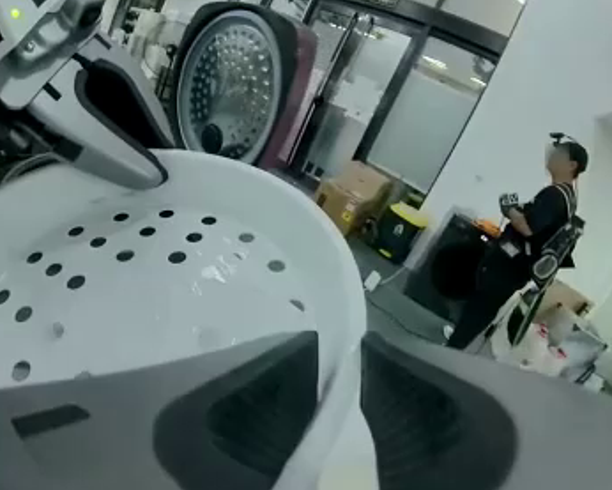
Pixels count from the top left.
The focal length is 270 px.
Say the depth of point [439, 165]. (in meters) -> 2.721 m
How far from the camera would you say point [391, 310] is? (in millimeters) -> 1999 mm
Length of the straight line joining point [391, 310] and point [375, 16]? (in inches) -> 133.1 in
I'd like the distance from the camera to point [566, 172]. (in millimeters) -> 1021 mm
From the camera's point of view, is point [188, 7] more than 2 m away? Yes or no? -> yes
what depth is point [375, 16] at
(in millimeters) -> 2515 mm
